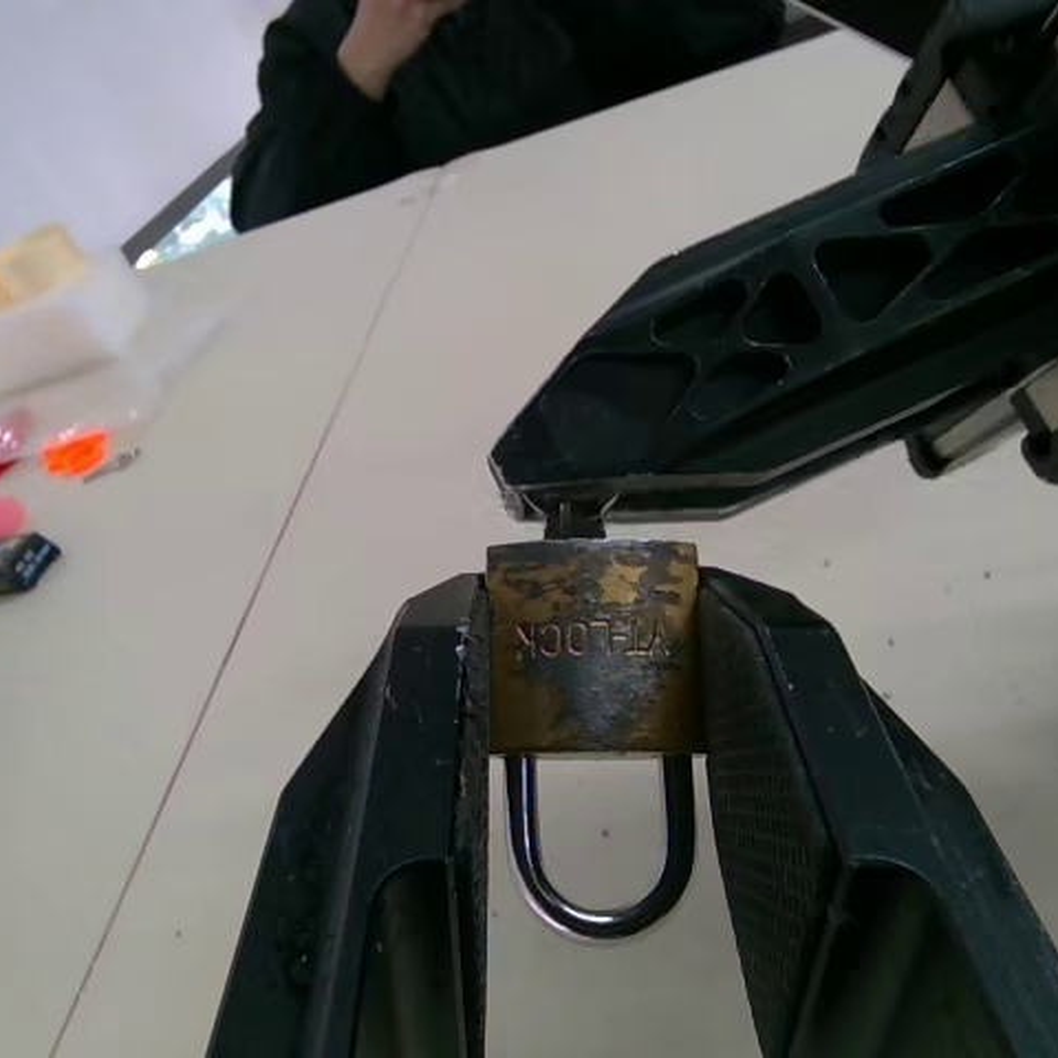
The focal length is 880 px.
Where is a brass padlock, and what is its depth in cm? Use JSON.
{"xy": [591, 616], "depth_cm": 9.4}
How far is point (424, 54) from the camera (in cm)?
85.5
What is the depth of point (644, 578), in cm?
9.4
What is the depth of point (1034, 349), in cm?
9.2
